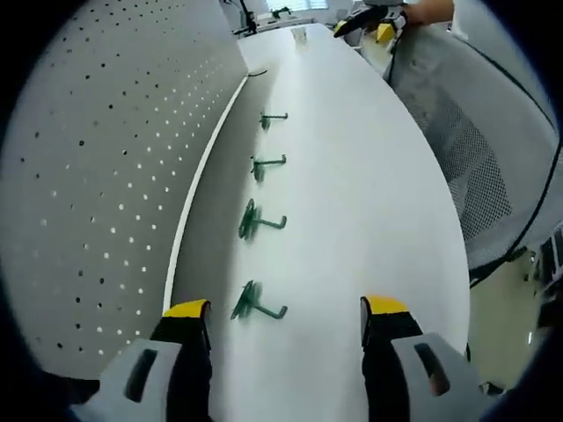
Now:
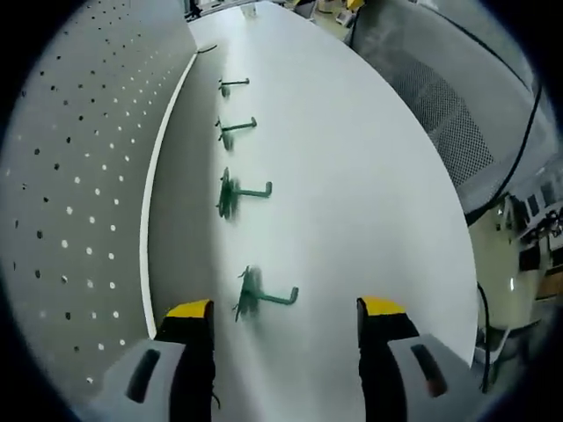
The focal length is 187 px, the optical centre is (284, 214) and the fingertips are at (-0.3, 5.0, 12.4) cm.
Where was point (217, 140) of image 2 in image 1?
[250, 172]
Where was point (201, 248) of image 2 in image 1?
[221, 259]
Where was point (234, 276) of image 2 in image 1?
[241, 286]
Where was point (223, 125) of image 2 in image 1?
[257, 159]
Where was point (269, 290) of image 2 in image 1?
[265, 303]
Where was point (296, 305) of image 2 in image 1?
[284, 320]
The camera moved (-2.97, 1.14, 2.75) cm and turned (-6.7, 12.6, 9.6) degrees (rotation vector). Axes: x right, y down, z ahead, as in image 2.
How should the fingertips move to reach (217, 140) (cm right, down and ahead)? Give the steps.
Match in image 1: (250, 172)
Lens distortion: too large to triangulate
Depth by eye ≈ 19.1 cm
Right of the camera ≈ -7.6 cm
Down from the camera ≈ -8.5 cm
From the fingertips = (right, down, depth) − fingertips = (-7.6, -8.5, 19.1) − (-0.3, 5.0, 12.4) = (-7.3, -13.5, 6.7) cm
Between the fingers? no
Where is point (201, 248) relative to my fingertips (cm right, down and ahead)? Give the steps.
Match in image 1: (221, 259)
Lens distortion: too large to triangulate
Depth by eye ≈ 15.4 cm
Right of the camera ≈ -7.4 cm
Down from the camera ≈ 3.0 cm
From the fingertips = (right, down, depth) − fingertips = (-7.4, 3.0, 15.4) − (-0.3, 5.0, 12.4) = (-7.1, -2.0, 3.0) cm
Between the fingers? no
